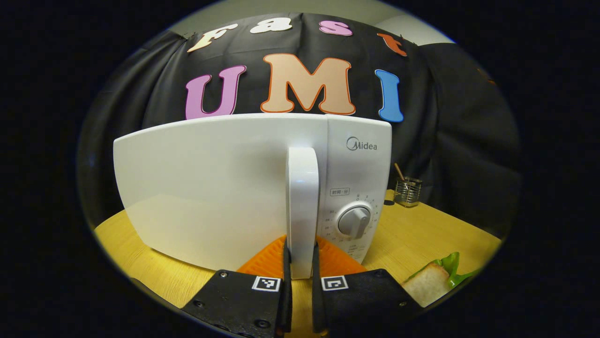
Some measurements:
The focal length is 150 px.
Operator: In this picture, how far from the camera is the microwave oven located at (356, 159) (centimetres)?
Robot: 12.2 cm or so.
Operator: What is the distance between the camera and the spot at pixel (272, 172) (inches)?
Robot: The spot at pixel (272, 172) sits about 4.6 in away.
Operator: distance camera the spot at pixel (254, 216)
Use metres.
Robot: That's 0.124 m.
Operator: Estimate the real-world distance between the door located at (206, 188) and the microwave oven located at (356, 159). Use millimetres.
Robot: approx 135 mm
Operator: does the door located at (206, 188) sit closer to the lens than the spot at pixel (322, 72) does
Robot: yes
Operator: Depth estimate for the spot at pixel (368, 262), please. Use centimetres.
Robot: Roughly 19.9 cm.
